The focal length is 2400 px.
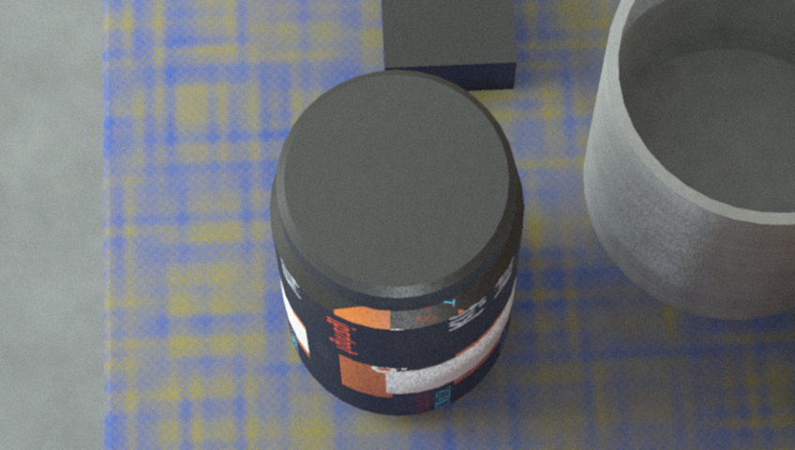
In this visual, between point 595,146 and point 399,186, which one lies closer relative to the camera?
point 399,186

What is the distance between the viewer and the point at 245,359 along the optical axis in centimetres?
65.6

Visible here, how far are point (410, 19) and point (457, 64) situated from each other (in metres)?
0.019

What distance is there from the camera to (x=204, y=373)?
0.655 metres

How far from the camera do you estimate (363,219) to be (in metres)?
0.551

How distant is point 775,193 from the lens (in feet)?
2.185

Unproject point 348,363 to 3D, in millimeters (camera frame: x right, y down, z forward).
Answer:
(-12, 35, 604)

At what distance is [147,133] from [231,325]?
0.202 feet

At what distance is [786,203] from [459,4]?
0.347 feet

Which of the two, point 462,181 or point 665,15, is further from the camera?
point 665,15

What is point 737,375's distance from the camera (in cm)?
65.4

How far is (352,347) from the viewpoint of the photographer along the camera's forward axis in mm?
587

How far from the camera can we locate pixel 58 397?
60.55 inches

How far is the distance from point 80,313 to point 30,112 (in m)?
0.145

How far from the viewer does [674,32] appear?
0.658 metres

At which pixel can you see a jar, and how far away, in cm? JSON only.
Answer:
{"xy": [397, 240], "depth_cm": 55.0}

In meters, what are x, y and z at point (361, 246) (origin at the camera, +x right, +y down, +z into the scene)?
(-0.008, 0.005, 0.549)

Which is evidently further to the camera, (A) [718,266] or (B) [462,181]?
(A) [718,266]
